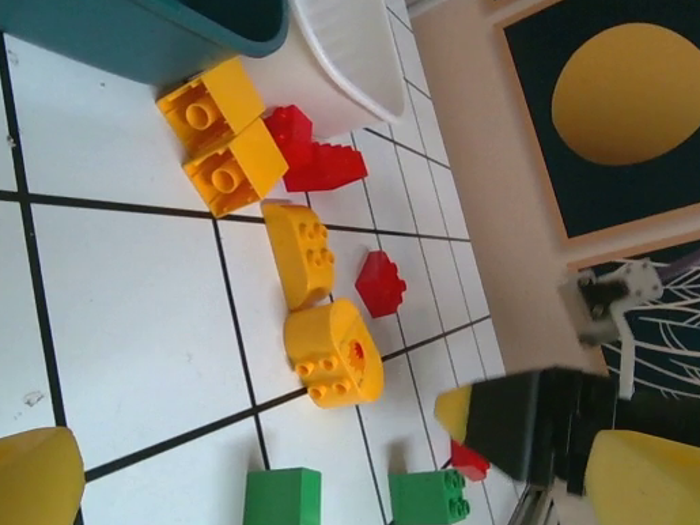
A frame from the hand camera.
Q: 40 millimetres forward along the gripper axis — would that still leave it short of the green lego at x=282, y=498? True or false?
A: true
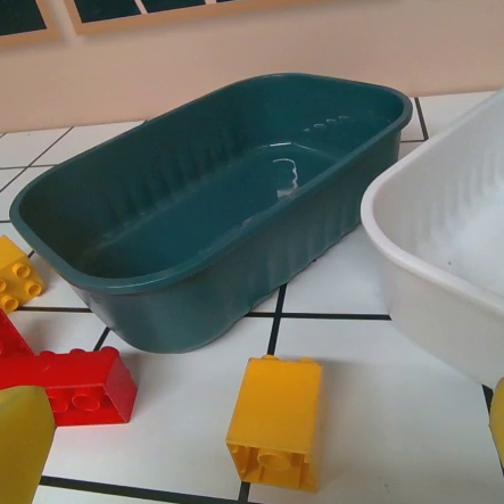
Q: 87 millimetres forward along the gripper axis — would that still leave it short of the white container at x=494, y=224? True or false?
A: true
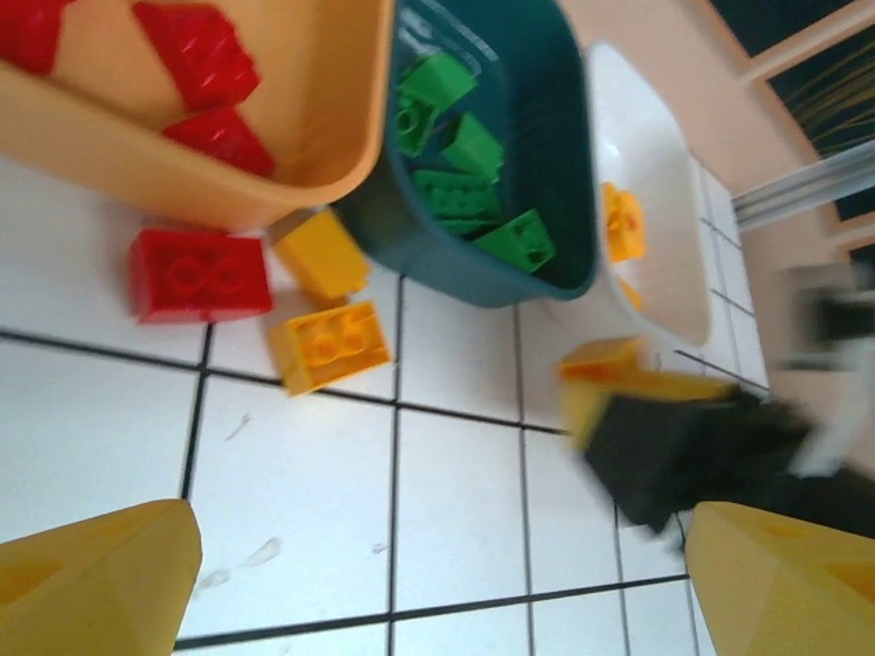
Q: 700 millimetres forward along the gripper axis — would that still leave it short of the green lego at x=475, y=153? True or false?
A: false
